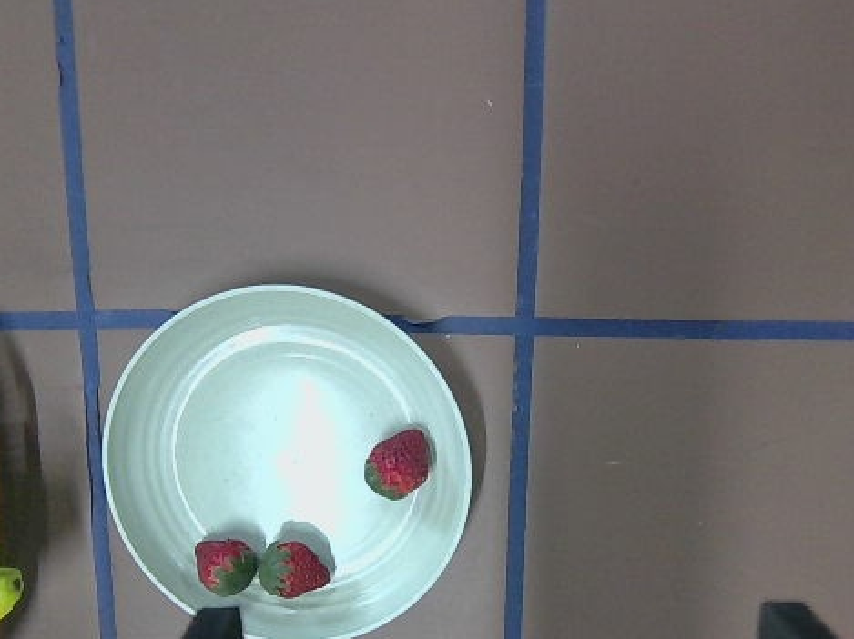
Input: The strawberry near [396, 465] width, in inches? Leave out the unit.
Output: 1.4
